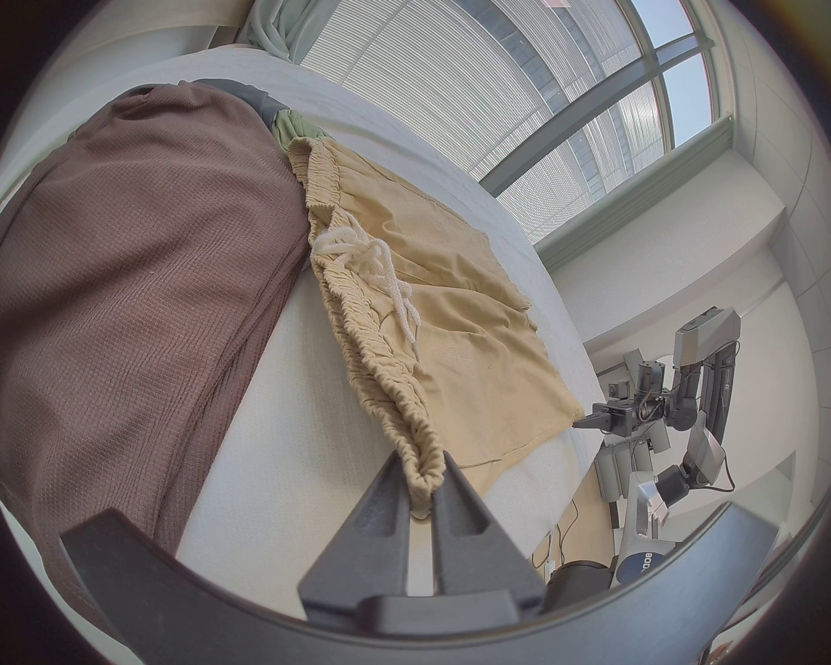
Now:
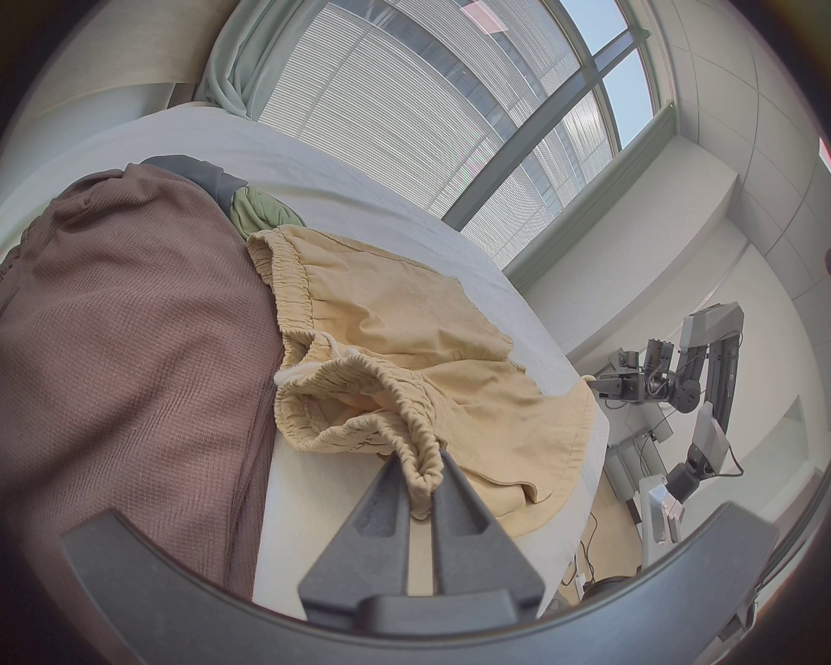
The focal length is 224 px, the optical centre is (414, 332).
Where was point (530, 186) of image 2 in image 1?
[576, 169]
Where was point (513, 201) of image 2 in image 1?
[554, 177]
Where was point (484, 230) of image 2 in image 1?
[521, 204]
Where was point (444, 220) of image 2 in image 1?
[481, 183]
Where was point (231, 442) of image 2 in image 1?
[240, 296]
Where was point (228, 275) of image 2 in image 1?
[266, 168]
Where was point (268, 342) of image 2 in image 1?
[294, 222]
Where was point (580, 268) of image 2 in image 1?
[612, 260]
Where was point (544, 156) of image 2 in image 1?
[596, 140]
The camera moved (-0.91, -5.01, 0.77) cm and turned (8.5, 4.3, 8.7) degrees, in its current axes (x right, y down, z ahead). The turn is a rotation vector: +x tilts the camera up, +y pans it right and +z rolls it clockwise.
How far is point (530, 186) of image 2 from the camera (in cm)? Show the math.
Same point in image 1: (576, 169)
Lens distortion: too large to triangulate
Estimated depth ≈ 137.3 cm
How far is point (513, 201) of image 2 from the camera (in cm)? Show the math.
Same point in image 1: (554, 177)
Lens distortion: too large to triangulate
Estimated depth ≈ 144.8 cm
